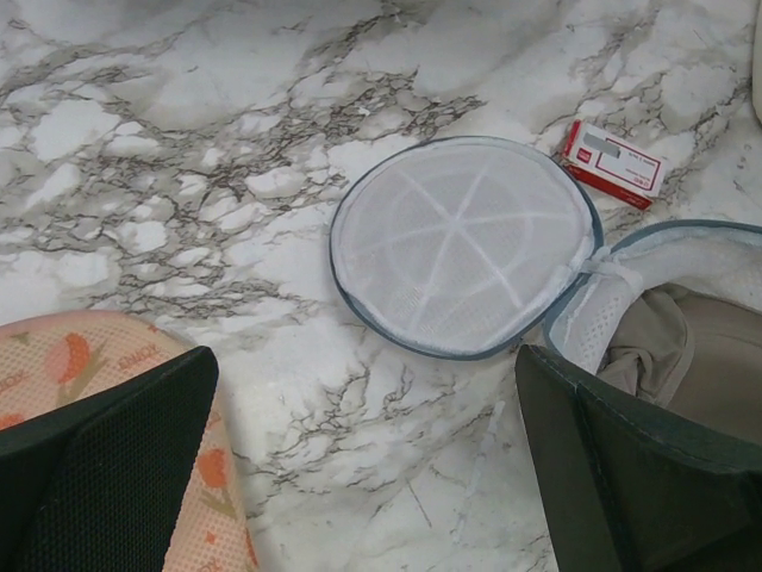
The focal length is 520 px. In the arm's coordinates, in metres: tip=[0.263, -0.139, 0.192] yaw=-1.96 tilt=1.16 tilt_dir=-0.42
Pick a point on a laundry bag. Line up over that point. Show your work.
Laundry bag: at (706, 380)
Spot straight below the gripper: (351, 403)
Gap right in the image ~ 0.198 m
Gap up in the image ~ 0.010 m
Image right, in the arm's axes = (cos(yaw), sin(yaw)) = (cos(-1.96), sin(-1.96)) = (-0.379, -0.925)
Image up, in the arm's axes = (-sin(yaw), cos(yaw)) = (0.925, -0.379)
Move = gap right * image right + gap up * image up = 0.198 * (-0.379, -0.925) + 0.010 * (0.925, -0.379) = (-0.066, -0.187) m
New position = tip + move = (0.263, -0.139) + (-0.066, -0.187) = (0.197, -0.326) m
Length of the move = sqrt((-0.066)**2 + (-0.187)**2) = 0.198 m
Lined up already (within 0.02 m)? 0.198 >= 0.02, so no
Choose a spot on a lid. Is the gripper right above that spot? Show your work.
Lid: at (468, 232)
Spot straight below the gripper: (351, 403)
Gap right in the image ~ 0.067 m
Gap up in the image ~ 0.098 m
Image right, in the arm's axes = (cos(yaw), sin(yaw)) = (cos(-1.96), sin(-1.96)) = (-0.379, -0.925)
Image up, in the arm's axes = (-sin(yaw), cos(yaw)) = (0.925, -0.379)
Move = gap right * image right + gap up * image up = 0.067 * (-0.379, -0.925) + 0.098 * (0.925, -0.379) = (0.065, -0.099) m
New position = tip + move = (0.263, -0.139) + (0.065, -0.099) = (0.328, -0.238) m
Length of the move = sqrt(0.065**2 + (-0.099)**2) = 0.118 m
Lined up (within 0.02 m)? 0.118 >= 0.02, so no
